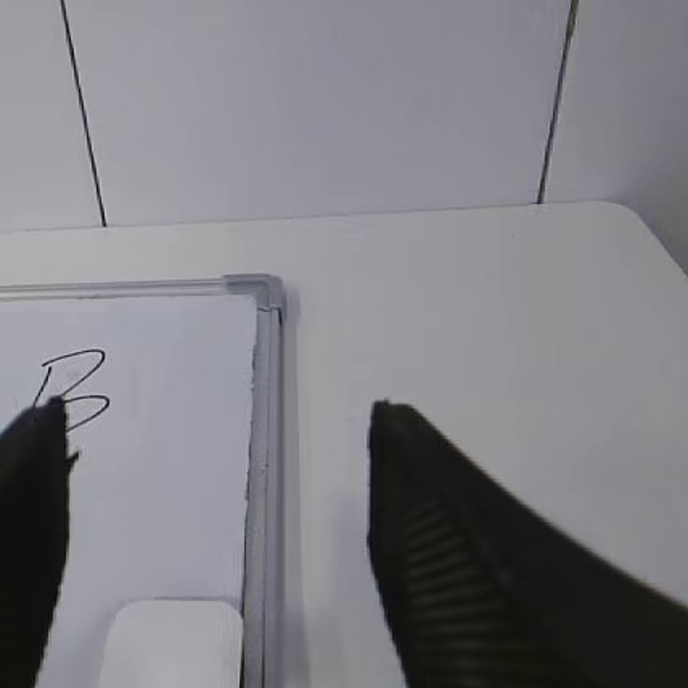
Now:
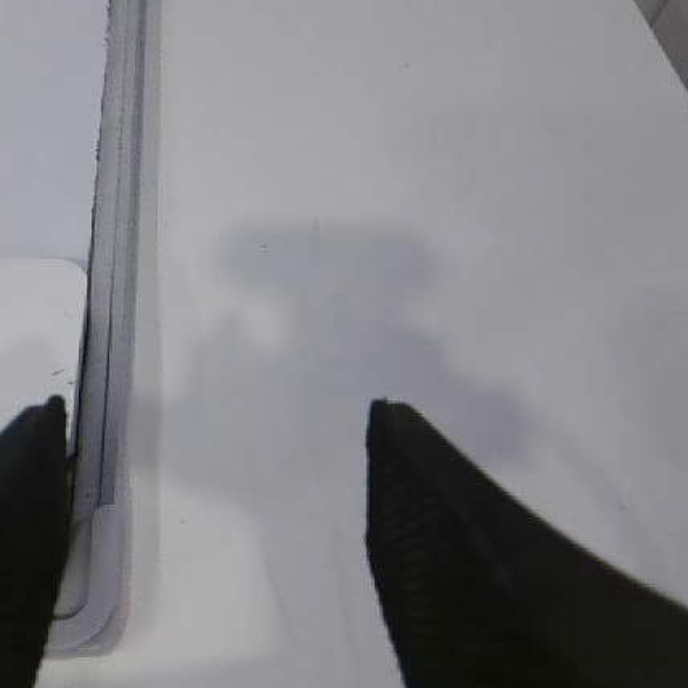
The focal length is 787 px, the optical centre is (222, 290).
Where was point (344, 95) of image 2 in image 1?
[466, 434]
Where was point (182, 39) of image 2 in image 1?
[316, 385]
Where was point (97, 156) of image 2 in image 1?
[246, 497]
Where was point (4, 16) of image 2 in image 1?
[167, 372]
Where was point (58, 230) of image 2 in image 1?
[214, 569]
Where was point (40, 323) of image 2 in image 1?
[204, 669]
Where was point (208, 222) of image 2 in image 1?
[348, 560]
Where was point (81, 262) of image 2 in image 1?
[235, 602]
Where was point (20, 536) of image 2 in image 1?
on the gripper
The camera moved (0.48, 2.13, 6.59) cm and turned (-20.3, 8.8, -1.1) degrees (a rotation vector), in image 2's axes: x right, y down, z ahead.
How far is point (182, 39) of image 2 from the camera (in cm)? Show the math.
In image 1: (316, 385)
Lens distortion: small
Without the rotation = (316, 385) rotated by (20.3, -8.8, 1.1) degrees = (195, 103)
Parallax in y = 103 - 39 = 64 px
Pixels from centre = 103 - 290 = -187 px
Depth = (focal length * move down - pixels from centre * move ahead) / parallax = (787 * 2.13 - (-187) * 6.59) / 64 = (1676.31 - (-1232.33)) / 64 = 2908.64 / 64 = 45.4 cm
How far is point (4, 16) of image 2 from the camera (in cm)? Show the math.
In image 1: (167, 372)
Lens distortion: small
Without the rotation = (167, 372) rotated by (20.3, -8.8, 1.1) degrees = (40, 84)
Parallax in y = 84 - 16 = 68 px
Pixels from centre = 84 - 290 = -206 px
Depth = (focal length * move down - pixels from centre * move ahead) / parallax = (787 * 2.13 - (-206) * 6.59) / 68 = (1676.31 - (-1357.54)) / 68 = 3033.85 / 68 = 44.6 cm
